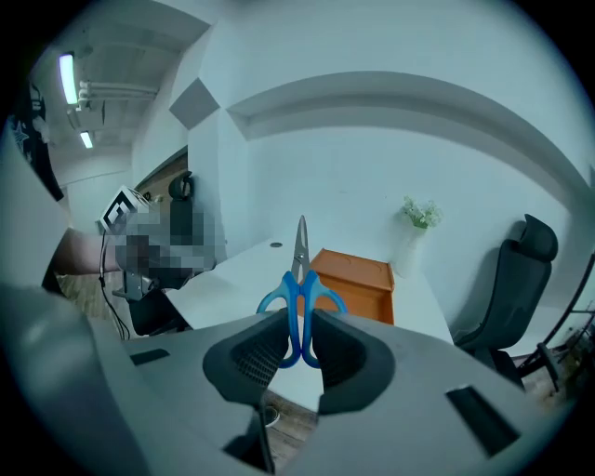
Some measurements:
Prompt: The spot at (370, 191) — depth? Give it in meters. Roughly is fine.
Response: The camera is separated from the spot at (370, 191) by 0.59 metres.

Prompt: Answer this for the image: the spot at (360, 125) closer to the camera than the spot at (222, 128)?
Response: yep

Prompt: Tell me how far into the scene the spot at (323, 115) sits, measured from the camera. Give it in meters. Roughly is fine.
Response: The scene depth at the spot at (323, 115) is 0.56 metres.

Prompt: Report the depth value at the spot at (271, 274). Give it in meters. Roughly is fine.
Response: The spot at (271, 274) lies at roughly 0.54 metres from the camera.

Prompt: I need the actual distance from the spot at (241, 164) to the spot at (370, 191), not the on-screen one. Give it in meters. Roughly is fine.
Response: The distance separating the spot at (241, 164) and the spot at (370, 191) is roughly 0.78 metres.

Prompt: Camera distance of the spot at (241, 164)? Give it in meters. Roughly is fine.
Response: The spot at (241, 164) lies at roughly 0.80 metres from the camera.

Prompt: I want to know how far the spot at (409, 298) is from the camera. Give it in meters. Roughly is fine.
Response: The distance between the lens and the spot at (409, 298) is 0.41 metres.

